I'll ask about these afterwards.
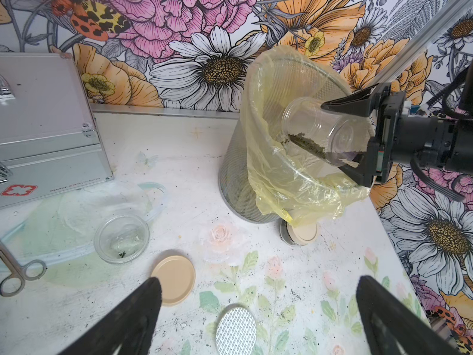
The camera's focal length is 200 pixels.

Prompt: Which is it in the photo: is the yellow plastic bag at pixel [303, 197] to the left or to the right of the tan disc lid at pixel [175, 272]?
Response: Right

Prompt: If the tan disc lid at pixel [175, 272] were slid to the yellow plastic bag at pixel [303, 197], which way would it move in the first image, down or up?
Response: Up

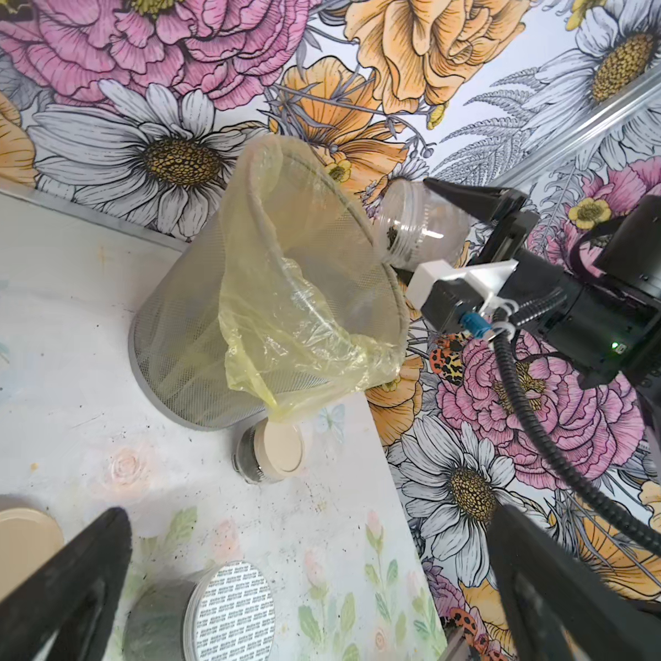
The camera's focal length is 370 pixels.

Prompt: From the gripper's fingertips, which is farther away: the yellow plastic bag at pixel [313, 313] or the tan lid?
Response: The tan lid

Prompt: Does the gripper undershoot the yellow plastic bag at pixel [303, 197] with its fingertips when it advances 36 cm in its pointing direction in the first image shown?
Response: Nope

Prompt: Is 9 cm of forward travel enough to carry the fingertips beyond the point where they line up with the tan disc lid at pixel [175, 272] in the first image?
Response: Nope

